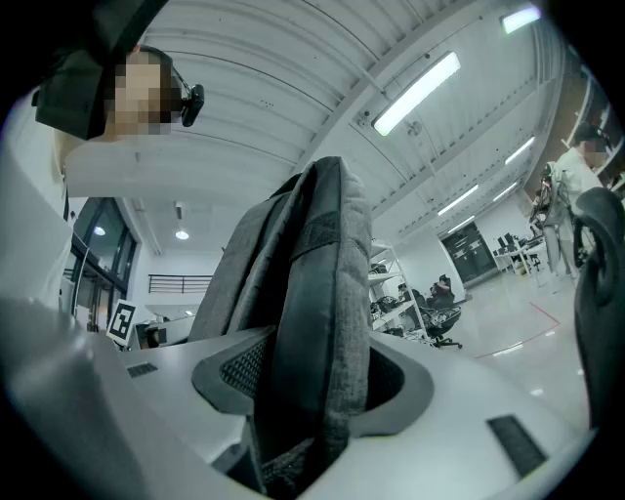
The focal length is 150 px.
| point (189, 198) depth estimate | 1.30 m |
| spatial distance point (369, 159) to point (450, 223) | 4.62 m |
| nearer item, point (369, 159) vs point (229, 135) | point (229, 135) |
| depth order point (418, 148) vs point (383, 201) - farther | point (383, 201) |
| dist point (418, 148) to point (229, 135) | 2.52 m |
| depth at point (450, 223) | 4.04 m |
